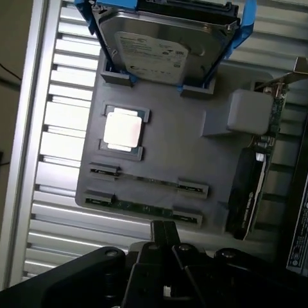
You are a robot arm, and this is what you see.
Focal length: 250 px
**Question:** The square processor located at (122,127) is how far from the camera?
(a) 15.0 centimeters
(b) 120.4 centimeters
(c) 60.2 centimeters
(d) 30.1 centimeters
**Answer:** d

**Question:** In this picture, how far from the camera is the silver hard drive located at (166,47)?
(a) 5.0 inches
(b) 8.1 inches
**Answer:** b

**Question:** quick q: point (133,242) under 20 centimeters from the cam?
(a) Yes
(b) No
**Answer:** b

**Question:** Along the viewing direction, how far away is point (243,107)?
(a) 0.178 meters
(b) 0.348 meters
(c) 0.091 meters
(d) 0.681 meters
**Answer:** a

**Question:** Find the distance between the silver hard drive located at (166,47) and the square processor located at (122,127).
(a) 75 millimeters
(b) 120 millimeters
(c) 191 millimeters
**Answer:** b

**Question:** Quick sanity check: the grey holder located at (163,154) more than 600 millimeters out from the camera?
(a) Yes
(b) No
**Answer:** b

